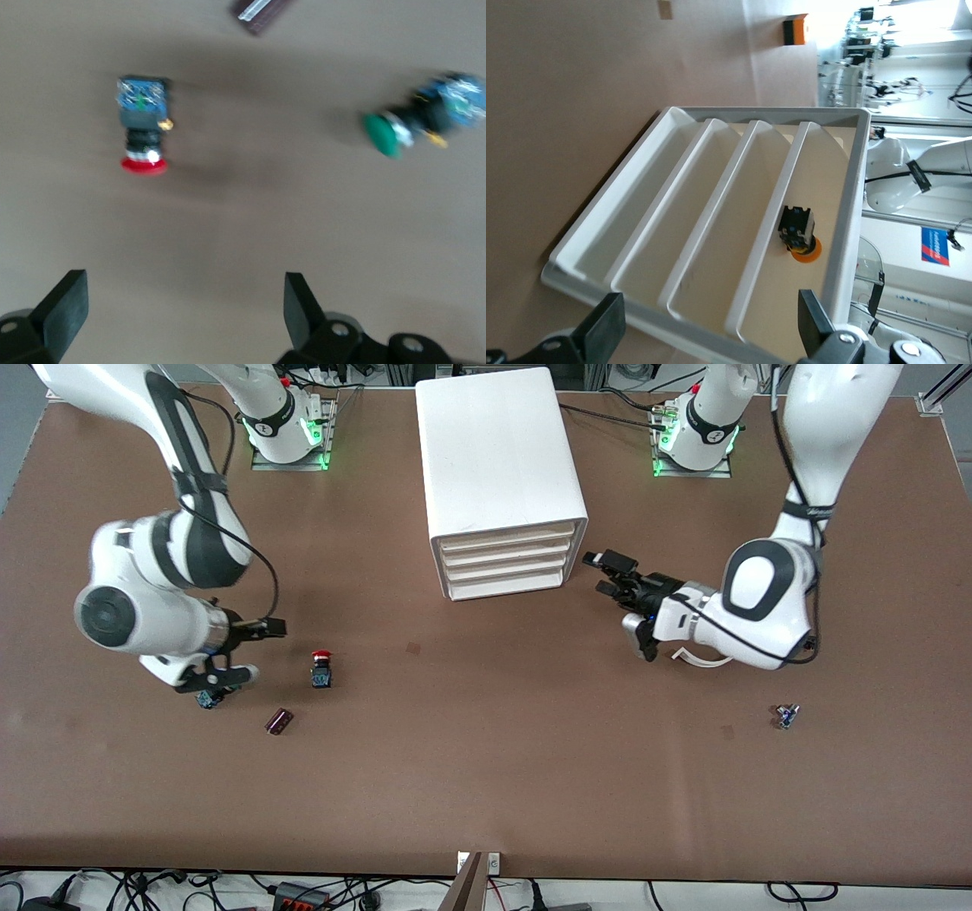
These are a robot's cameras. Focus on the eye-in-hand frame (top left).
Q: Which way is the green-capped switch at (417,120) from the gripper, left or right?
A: Should be right.
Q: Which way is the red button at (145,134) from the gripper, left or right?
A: Should be left.
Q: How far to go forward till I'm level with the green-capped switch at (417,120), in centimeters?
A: It's 9.9 cm.
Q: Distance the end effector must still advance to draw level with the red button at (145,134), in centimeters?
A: 11.9 cm or so.
